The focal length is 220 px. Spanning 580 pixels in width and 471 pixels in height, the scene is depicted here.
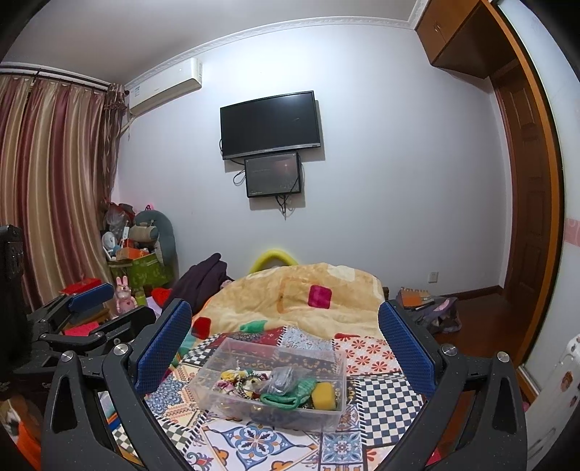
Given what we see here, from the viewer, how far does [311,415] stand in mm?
255

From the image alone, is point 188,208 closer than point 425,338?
No

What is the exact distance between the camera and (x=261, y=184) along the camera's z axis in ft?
5.075

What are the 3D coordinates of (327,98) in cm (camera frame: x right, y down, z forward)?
(33.0, -104.9, 140.0)

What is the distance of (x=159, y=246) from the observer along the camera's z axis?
169.4 centimetres

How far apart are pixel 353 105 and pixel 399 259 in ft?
3.956

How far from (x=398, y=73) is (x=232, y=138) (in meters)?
1.440

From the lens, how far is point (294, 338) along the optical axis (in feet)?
1.901

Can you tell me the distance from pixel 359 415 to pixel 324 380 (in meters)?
0.114

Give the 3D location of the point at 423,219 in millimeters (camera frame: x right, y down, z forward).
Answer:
(1055, -160, 1440)

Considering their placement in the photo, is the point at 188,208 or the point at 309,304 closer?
the point at 309,304

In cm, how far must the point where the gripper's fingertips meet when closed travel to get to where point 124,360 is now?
9.3

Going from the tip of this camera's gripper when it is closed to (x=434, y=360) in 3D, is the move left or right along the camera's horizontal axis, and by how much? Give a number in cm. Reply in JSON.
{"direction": "right", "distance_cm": 5.7}

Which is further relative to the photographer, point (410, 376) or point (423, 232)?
point (423, 232)

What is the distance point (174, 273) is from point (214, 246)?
0.505 m

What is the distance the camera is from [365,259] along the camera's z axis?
159.3 cm

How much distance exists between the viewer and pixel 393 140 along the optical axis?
4.506 ft

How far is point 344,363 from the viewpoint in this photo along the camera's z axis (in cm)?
36.1

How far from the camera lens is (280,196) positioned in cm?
162.1

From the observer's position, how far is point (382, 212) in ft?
4.922

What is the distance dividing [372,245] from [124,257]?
1.888 metres

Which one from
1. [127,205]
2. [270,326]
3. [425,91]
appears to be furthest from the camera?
[127,205]

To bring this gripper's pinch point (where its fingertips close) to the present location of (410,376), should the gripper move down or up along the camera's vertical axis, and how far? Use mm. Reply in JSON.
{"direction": "down", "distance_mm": 23}

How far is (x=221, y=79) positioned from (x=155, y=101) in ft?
2.373

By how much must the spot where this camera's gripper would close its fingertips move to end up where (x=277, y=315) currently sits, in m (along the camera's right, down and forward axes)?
(-0.023, 0.236, 0.650)

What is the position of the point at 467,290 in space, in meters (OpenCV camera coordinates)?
(1.641, 0.446, 1.459)

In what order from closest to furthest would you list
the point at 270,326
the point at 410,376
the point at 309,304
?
the point at 410,376 < the point at 270,326 < the point at 309,304
